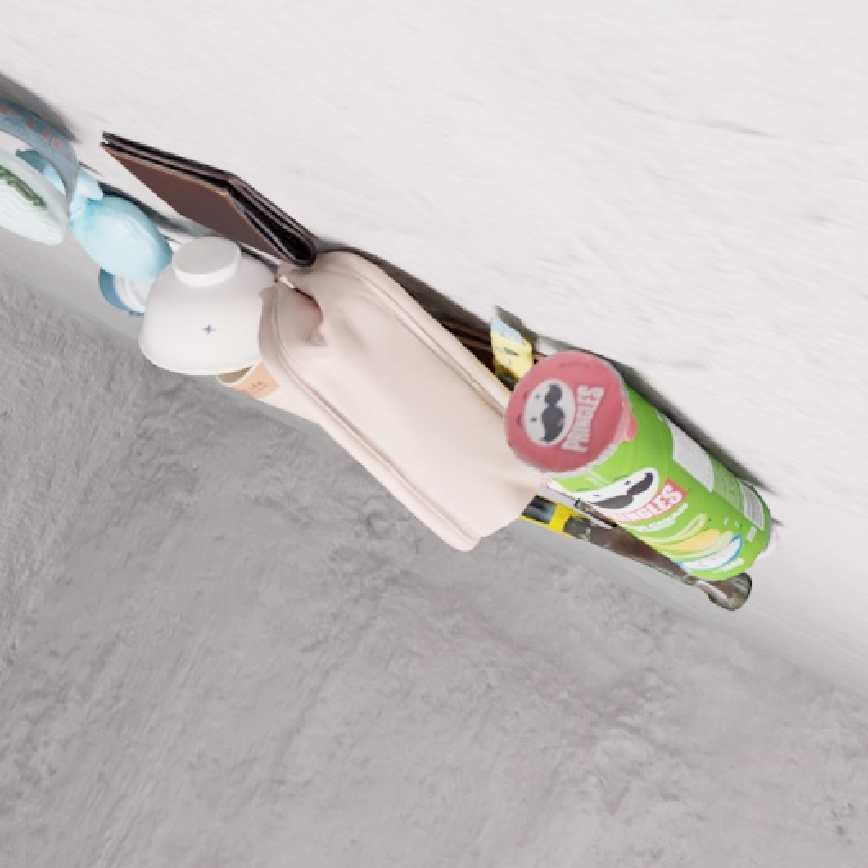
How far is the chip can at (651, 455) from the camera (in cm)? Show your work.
Opposite edges: (521, 379), (760, 555)
True size parallel to the image plane ~ 17.6 cm
Size in pixels = sqrt((760 - 521)**2 + (555 - 379)**2) = 297 px
Focal length ~ 1500 px
Distance from the camera = focal length * true size / size in pixels = 1500 * 17.6 / 297 = 88.9 cm
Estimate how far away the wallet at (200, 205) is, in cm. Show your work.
Opposite edges: (102, 142), (319, 251)
True size parallel to the image plane ~ 14.7 cm
Size in pixels = sqrt((319 - 102)**2 + (251 - 142)**2) = 243 px
Distance from the camera = focal length * true size / size in pixels = 1500 * 14.7 / 243 = 90.7 cm
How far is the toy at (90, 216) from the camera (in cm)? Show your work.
Opposite edges: (25, 150), (150, 283)
True size parallel to the image plane ~ 14.0 cm
Size in pixels = sqrt((150 - 25)**2 + (283 - 150)**2) = 183 px
Distance from the camera = focal length * true size / size in pixels = 1500 * 14.0 / 183 = 114.8 cm
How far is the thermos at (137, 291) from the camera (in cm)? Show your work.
Opposite edges: (100, 270), (162, 270)
True size parallel to the image plane ~ 5.6 cm
Size in pixels = 162 - 100 = 62 px
Distance from the camera = focal length * true size / size in pixels = 1500 * 5.6 / 62 = 135.5 cm
